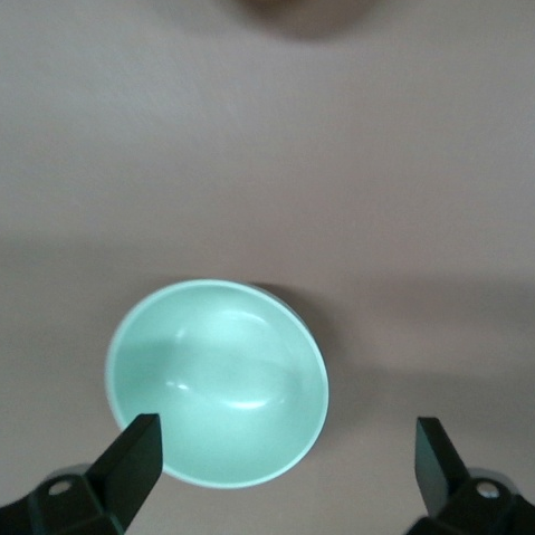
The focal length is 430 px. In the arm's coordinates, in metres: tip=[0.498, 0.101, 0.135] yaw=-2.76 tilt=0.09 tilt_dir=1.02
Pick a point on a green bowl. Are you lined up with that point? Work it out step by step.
Green bowl: pixel (212, 355)
Where the gripper would land: (313, 341)
Gap right in the image: about -0.074 m
Gap up in the image: about -0.025 m
Image right, in the arm's axes = (cos(yaw), sin(yaw)) = (cos(-2.76), sin(-2.76)) = (-0.928, -0.372)
Image up, in the arm's axes = (-sin(yaw), cos(yaw)) = (0.372, -0.928)
Move = gap right * image right + gap up * image up = -0.074 * (-0.928, -0.372) + (-0.025) * (0.372, -0.928) = (0.059, 0.051) m
Target = tip + move = (0.498, 0.101) + (0.059, 0.051) = (0.557, 0.152) m
Distance to move = sqrt(0.059^2 + 0.051^2) = 0.078 m
Lined up (within 0.02 m)? 0.078 >= 0.02, so no
